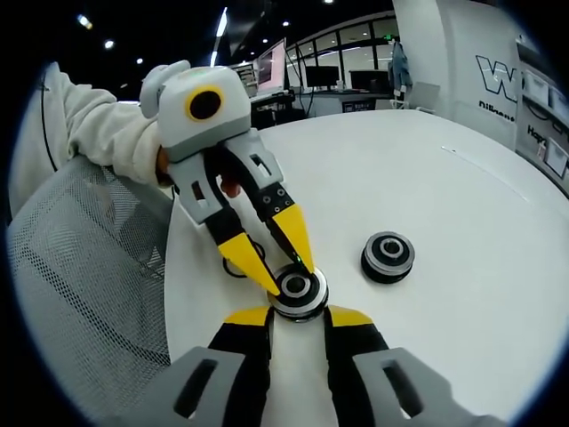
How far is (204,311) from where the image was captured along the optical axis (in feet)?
0.427

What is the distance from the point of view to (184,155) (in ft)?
0.379

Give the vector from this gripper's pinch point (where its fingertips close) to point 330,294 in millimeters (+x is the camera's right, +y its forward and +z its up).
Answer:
(24, 6, 5)

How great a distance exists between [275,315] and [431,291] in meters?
0.124

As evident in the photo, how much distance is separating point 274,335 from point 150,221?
241mm

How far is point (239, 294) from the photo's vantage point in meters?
0.142

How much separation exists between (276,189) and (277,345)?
11.0 centimetres

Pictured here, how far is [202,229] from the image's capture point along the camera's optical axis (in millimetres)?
215

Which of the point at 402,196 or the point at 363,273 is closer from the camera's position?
the point at 363,273

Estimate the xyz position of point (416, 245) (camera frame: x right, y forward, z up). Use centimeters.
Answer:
(11.6, 14.9, -2.6)

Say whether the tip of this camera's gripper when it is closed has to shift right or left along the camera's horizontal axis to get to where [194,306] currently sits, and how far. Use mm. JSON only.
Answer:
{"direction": "left", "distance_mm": 90}

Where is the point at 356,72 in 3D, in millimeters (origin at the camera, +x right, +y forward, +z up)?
(1132, 2509, 2640)

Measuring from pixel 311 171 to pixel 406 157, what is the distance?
189 mm

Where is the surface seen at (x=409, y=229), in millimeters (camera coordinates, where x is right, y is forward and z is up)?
(117, 165, -12)

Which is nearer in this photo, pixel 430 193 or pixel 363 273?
pixel 363 273

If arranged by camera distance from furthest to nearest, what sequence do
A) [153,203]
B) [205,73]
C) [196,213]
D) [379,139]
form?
[379,139]
[153,203]
[196,213]
[205,73]

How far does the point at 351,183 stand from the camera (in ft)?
0.800

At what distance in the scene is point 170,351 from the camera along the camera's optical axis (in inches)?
3.90

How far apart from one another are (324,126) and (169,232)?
0.490 metres

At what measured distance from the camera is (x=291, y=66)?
3738 mm

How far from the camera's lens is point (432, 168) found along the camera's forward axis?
0.254 m

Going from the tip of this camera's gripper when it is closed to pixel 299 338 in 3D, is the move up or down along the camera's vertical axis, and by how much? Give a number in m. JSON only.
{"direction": "down", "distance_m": 0.019}

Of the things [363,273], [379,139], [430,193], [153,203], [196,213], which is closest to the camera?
[196,213]

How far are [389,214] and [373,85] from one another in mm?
2552

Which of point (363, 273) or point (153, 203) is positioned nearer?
point (363, 273)

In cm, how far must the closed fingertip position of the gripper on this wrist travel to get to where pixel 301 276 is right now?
2.2

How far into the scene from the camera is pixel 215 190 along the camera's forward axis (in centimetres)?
12.8
